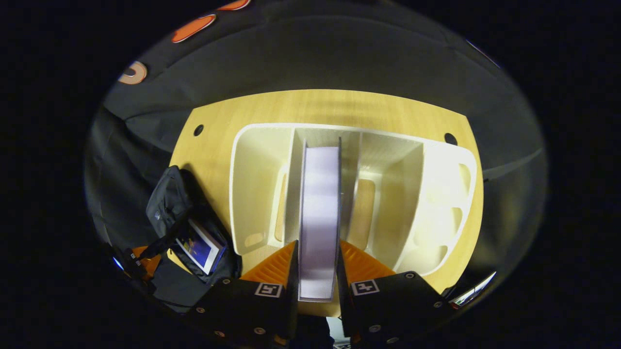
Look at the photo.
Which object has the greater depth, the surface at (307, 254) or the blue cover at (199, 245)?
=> The blue cover at (199, 245)
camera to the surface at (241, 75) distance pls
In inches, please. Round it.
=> 12 in
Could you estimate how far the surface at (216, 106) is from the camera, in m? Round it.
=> 0.47 m
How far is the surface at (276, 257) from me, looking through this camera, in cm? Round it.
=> 11 cm
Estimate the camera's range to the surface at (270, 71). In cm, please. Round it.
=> 30 cm
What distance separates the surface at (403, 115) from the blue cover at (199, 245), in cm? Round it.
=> 70 cm
